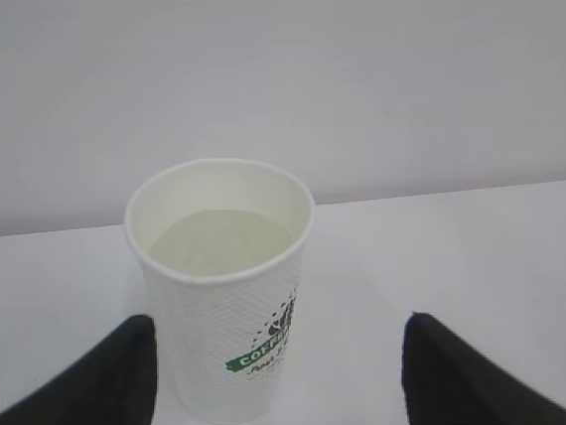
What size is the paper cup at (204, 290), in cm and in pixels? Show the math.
Real size ≈ 12.7 cm
Edge pixels: (181, 400), (232, 159)
Size in the image = √((232 − 181)² + (400 − 159)²) = 246 px
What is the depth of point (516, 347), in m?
0.293
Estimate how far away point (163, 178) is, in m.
0.225
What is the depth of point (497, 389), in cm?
8.2
